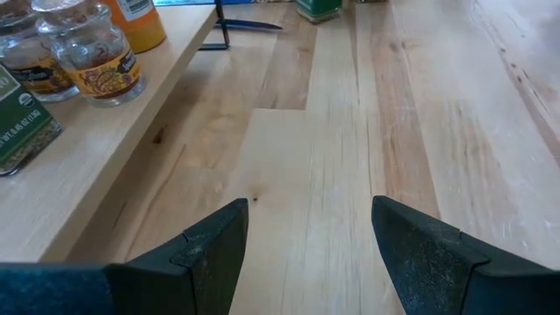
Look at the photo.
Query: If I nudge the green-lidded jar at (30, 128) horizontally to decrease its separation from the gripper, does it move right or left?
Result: Right.
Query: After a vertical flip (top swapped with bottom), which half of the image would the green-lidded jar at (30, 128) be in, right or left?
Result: Left.
